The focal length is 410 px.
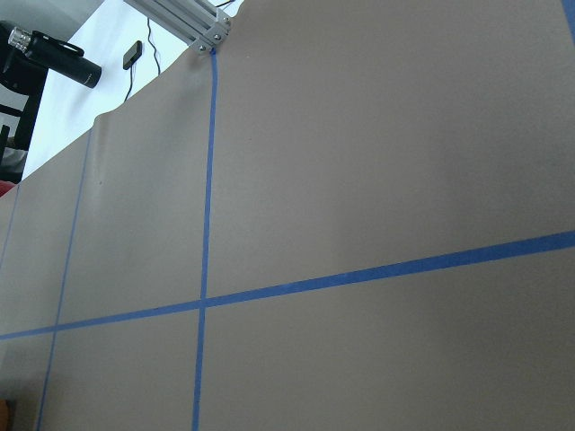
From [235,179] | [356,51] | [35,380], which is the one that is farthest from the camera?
[35,380]

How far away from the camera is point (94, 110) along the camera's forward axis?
116.1cm

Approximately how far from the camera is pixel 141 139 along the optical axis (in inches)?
27.08

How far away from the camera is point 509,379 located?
0.260 meters

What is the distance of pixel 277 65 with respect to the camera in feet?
1.640

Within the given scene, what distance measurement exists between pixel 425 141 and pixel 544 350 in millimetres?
175

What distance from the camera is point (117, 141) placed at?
0.748 meters

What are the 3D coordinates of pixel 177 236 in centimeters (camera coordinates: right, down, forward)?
(-14.5, 3.0, 54.6)

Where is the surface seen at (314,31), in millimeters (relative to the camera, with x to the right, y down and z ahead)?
(31, -207, 470)

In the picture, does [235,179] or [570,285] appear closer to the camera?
[570,285]

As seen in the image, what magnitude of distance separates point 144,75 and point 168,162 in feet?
1.668

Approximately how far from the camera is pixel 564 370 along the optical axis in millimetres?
243

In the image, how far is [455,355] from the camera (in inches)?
11.22

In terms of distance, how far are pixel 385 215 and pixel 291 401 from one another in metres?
0.182

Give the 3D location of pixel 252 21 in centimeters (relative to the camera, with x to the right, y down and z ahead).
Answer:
(-4.7, -26.0, 55.8)

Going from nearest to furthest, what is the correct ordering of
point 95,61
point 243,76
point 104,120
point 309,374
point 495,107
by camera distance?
point 495,107
point 309,374
point 243,76
point 104,120
point 95,61

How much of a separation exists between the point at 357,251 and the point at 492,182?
0.393ft

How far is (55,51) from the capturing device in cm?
113.9

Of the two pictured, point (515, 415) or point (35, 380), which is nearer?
point (515, 415)

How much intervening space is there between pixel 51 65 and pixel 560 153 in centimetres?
127.0

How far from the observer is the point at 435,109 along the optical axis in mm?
345

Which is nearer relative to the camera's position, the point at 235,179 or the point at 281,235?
the point at 281,235

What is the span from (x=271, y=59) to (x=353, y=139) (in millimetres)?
186
